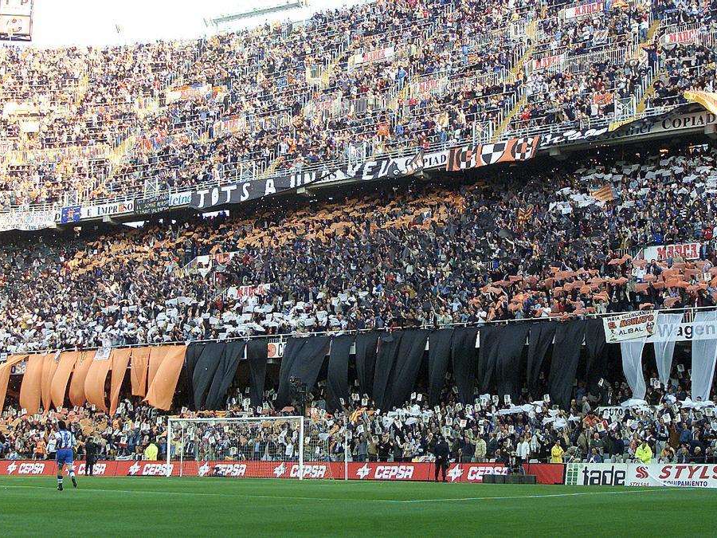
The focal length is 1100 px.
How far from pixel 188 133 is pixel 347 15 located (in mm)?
10616

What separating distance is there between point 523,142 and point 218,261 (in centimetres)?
1558

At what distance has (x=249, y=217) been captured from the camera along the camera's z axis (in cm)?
5329

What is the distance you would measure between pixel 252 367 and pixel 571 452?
14.9 meters

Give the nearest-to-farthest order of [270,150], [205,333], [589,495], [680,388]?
[589,495] < [680,388] < [205,333] < [270,150]

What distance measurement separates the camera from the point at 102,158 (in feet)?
194

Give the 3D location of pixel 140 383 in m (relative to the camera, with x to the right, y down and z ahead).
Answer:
(-8.90, 4.69, 44.96)

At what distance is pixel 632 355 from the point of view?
34.4m

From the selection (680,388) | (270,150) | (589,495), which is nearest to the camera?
(589,495)

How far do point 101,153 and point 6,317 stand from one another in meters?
11.2

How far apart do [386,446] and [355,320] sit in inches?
250

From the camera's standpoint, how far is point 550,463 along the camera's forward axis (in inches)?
1244

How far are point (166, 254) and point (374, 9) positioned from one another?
16917 mm

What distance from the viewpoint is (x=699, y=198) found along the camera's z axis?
39.5 meters

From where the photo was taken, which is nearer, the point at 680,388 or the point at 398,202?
the point at 680,388

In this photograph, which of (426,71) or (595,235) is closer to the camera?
(595,235)

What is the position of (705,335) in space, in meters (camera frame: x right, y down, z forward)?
(10.52, 2.01, 33.45)

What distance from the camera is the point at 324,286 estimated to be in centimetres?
4499

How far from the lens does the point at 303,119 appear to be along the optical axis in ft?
177

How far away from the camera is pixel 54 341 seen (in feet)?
161

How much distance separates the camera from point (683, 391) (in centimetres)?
3473

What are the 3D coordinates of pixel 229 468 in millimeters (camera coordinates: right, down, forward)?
(-4398, 6808, 37638)
